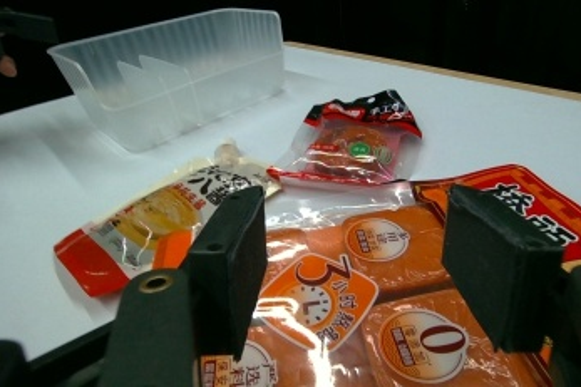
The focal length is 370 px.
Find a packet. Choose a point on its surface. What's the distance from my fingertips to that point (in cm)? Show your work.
Where the fingertips would meet: pixel (352, 207), depth ≈ 11.2 cm
Packet: pixel (106, 252), depth ≈ 23.3 cm
Forward = object depth - fingertip depth = 23.3 - 11.2 = 12.1 cm
Right of the fingertips ≈ -14.9 cm
Down from the fingertips ≈ 3.6 cm
Straight-line distance = √(forward² + right² + down²) = √(12.1² + (-14.9)² + 3.6²) = 19.5 cm
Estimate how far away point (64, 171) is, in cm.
35.7
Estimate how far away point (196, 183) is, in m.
0.284
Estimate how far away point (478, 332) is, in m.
0.157
